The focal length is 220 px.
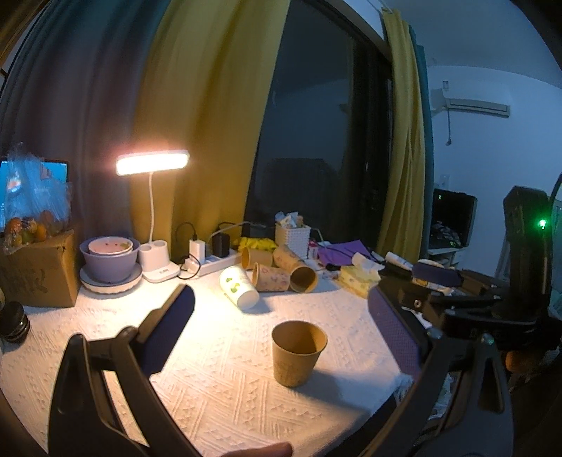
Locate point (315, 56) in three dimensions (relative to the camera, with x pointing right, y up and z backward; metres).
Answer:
(0.218, 1.058, -1.008)

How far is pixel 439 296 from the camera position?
102 millimetres

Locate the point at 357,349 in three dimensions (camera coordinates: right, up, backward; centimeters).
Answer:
(13.7, -21.8, -32.2)

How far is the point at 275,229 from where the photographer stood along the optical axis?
0.771 metres

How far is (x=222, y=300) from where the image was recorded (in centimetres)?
45.0

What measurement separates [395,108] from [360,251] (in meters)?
0.959

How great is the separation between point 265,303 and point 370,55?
1.656 meters

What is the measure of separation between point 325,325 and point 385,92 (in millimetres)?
1469

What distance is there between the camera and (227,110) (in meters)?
0.528

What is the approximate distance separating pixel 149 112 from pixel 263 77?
34.3cm

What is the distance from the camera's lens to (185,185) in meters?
0.555

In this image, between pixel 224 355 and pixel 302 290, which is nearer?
pixel 224 355

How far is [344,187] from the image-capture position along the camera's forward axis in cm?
134.9

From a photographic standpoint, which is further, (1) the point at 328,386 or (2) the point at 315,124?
(2) the point at 315,124

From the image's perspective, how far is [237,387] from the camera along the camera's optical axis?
22.8cm

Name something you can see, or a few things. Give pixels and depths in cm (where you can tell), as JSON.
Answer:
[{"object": "white textured tablecloth", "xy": [218, 394], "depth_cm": 20.9}, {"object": "brown paper cup", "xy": [297, 353]}]

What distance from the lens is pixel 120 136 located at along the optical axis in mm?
371

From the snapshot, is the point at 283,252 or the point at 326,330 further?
the point at 283,252
